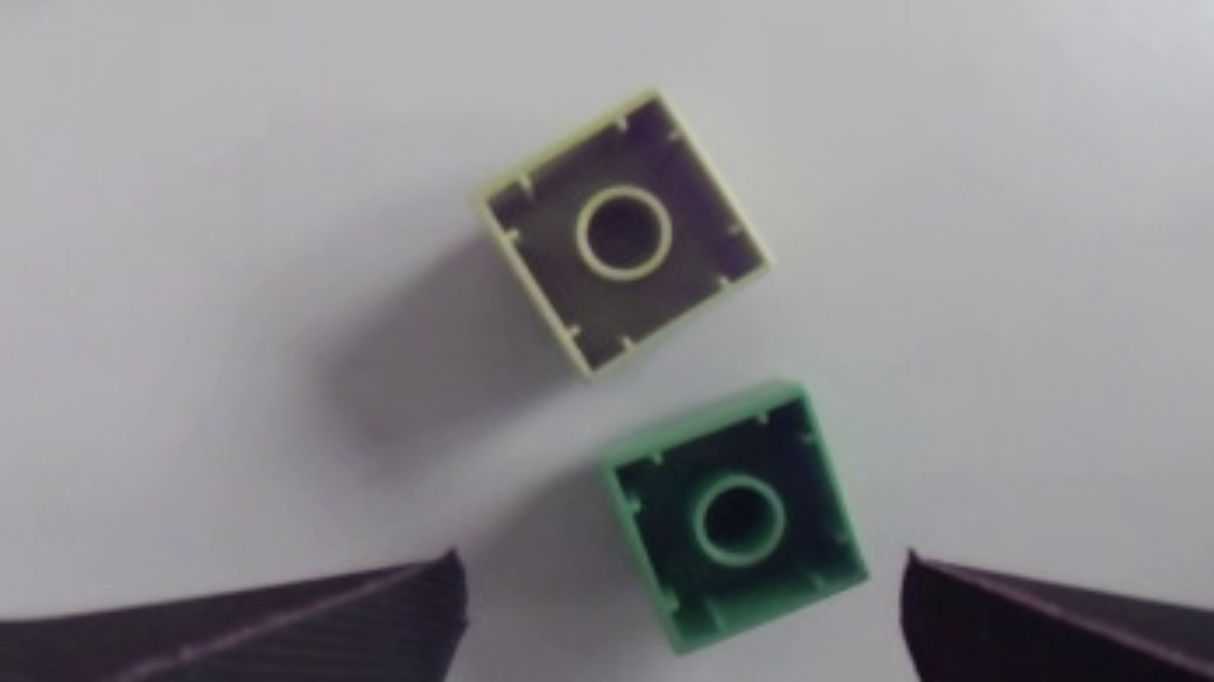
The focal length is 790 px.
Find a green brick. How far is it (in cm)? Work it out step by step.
Location: (718, 480)
Endpoints: (631, 556), (834, 478)
Span in pixels = sqrt((834 - 631)^2 + (556 - 478)^2) = 217 px
Actual span: about 3.2 cm
Depth = focal length * actual span / span in pixels = 790 * 3.2 / 217 = 11.6 cm
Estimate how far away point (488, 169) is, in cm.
12.8
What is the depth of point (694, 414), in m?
0.133
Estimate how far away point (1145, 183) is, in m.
0.143
